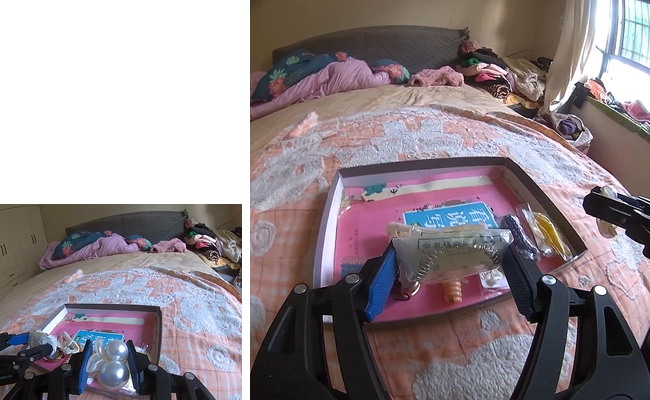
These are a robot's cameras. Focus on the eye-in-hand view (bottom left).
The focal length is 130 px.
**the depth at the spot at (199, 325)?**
It's 27.6 cm away.

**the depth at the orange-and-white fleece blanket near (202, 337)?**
It's 23.8 cm away.

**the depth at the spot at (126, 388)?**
It's 14.6 cm away.

